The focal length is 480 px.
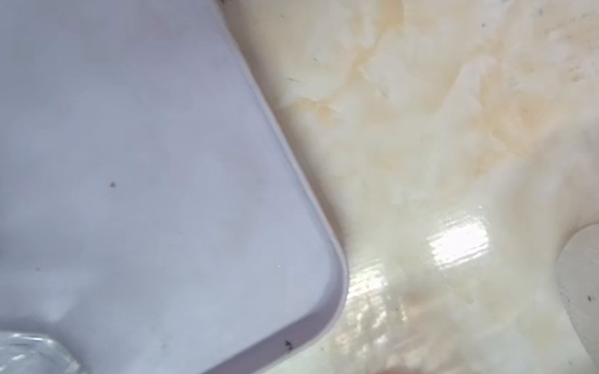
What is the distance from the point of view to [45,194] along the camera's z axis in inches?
9.31

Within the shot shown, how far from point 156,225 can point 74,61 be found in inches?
2.90

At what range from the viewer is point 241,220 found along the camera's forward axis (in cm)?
23.4

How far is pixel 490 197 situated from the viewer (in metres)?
0.228

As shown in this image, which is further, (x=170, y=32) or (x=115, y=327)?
(x=115, y=327)

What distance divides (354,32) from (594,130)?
0.130 m

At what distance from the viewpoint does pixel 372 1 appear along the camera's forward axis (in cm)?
20.9

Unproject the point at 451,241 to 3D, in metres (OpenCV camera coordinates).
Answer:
(0.078, 0.026, 0.234)

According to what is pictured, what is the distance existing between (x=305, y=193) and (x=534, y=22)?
0.134 m

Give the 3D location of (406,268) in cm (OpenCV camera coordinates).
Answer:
(5.5, 3.8, 23.9)

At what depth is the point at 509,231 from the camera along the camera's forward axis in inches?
9.10

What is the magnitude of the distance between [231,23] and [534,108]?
14.7cm

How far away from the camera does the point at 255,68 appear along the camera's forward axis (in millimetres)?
219

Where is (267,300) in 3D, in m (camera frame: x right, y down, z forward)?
(-0.013, 0.050, 0.243)

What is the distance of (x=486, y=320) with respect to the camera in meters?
0.244

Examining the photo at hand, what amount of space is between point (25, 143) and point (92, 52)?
47mm

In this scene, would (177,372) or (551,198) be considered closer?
(551,198)

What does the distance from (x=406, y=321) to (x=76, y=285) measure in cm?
15.5

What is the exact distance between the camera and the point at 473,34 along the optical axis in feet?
0.686

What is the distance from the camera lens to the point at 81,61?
0.221 metres
